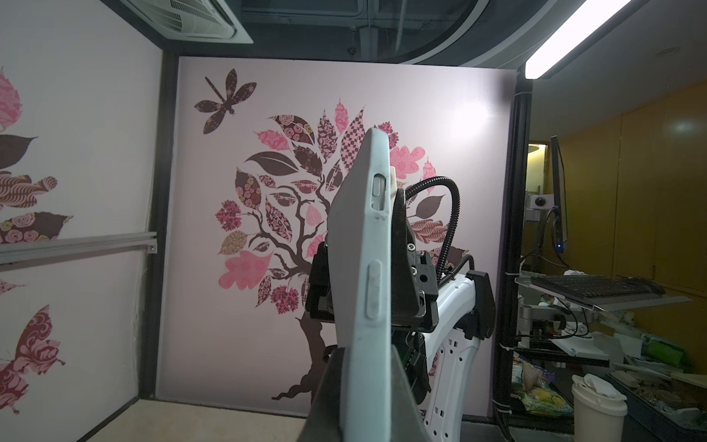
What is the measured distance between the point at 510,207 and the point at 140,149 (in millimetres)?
1039

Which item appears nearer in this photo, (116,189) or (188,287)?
(116,189)

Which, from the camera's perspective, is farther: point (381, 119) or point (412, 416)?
point (381, 119)

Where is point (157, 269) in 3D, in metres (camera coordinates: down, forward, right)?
(0.135, 0.803, -0.588)

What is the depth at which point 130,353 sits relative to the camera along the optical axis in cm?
78.1

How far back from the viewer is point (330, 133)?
77.3 cm

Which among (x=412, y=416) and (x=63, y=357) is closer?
(x=412, y=416)

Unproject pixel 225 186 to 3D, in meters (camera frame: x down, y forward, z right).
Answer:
(-0.100, 0.803, -0.387)

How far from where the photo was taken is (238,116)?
2.616 ft

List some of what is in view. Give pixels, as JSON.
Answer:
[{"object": "phone case", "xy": [366, 275]}]

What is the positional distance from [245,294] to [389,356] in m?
0.83

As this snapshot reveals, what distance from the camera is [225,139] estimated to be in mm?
802

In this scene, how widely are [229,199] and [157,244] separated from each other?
0.24 meters

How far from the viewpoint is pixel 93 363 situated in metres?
0.68

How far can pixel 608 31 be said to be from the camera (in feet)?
1.50

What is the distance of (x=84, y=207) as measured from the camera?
617mm

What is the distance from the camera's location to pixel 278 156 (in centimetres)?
78.7

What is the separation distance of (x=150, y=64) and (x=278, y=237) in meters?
0.58
